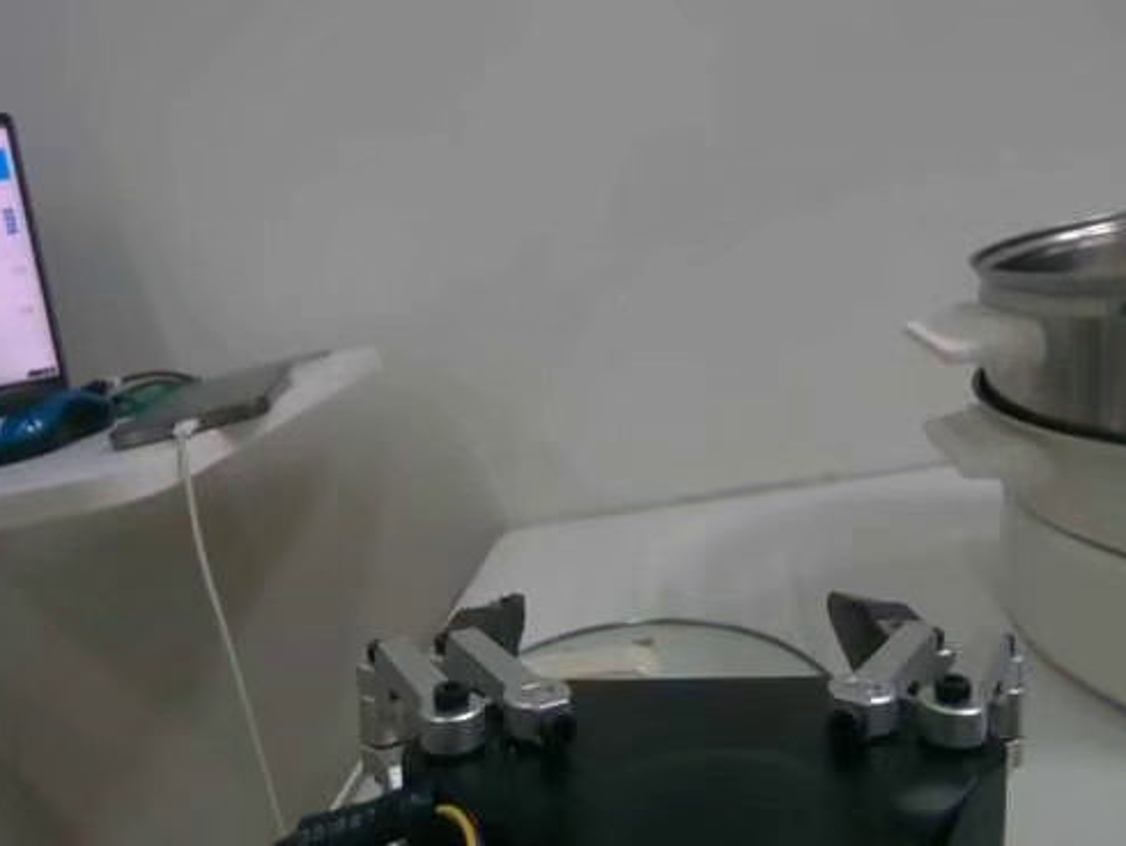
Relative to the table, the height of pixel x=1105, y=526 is 104 mm.
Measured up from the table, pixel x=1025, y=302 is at 205 mm.
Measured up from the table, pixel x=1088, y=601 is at 61 mm.
